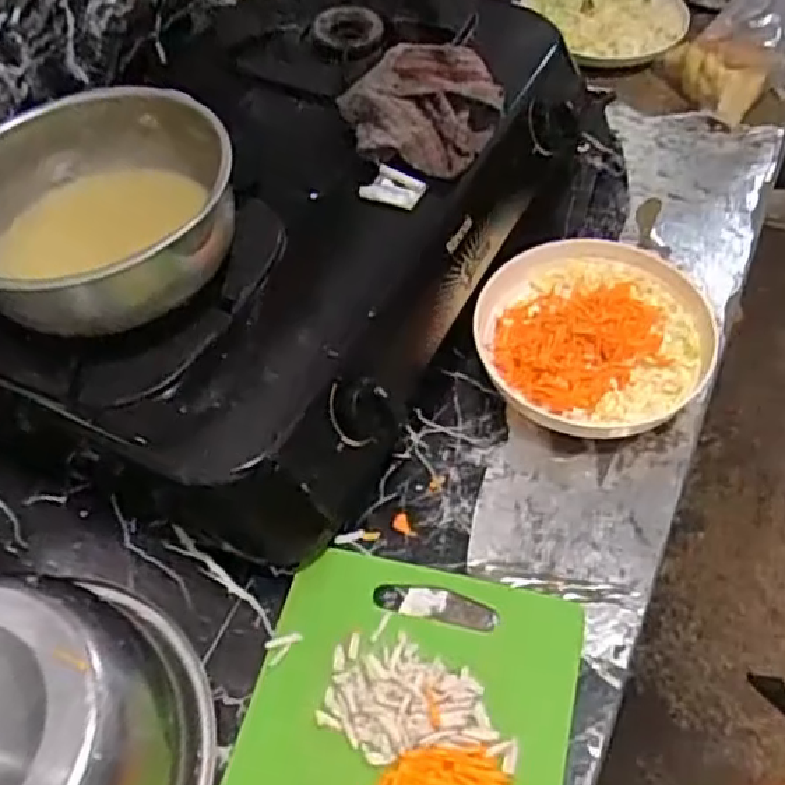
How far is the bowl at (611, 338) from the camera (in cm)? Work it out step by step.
Edges: (472, 338), (720, 338)
True span ≈ 20.1 cm
Span in the image = 720 - 472 = 248 px
Focal length ≈ 850 px
Distance = focal length * true span / span in the image = 850 * 20.1 / 248 = 68.9 cm
